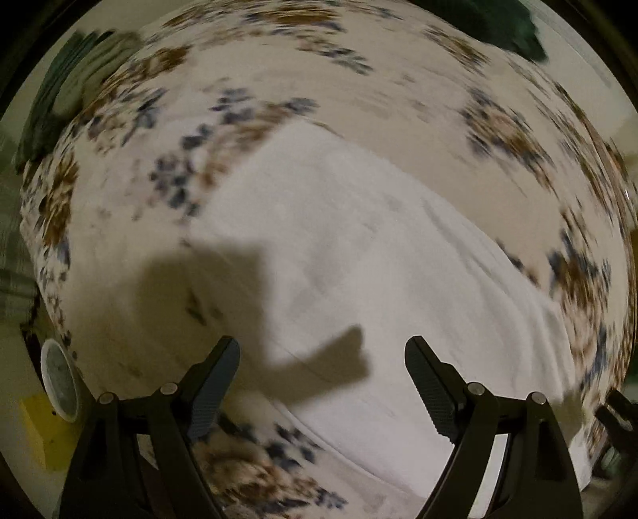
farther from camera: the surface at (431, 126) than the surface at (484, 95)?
No
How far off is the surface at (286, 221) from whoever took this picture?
7.6 inches
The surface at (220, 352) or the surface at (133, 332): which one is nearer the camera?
The surface at (220, 352)
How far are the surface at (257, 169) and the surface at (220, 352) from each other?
6.3 inches
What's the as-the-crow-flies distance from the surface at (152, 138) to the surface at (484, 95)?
19.7 inches
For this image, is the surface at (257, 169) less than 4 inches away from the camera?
No
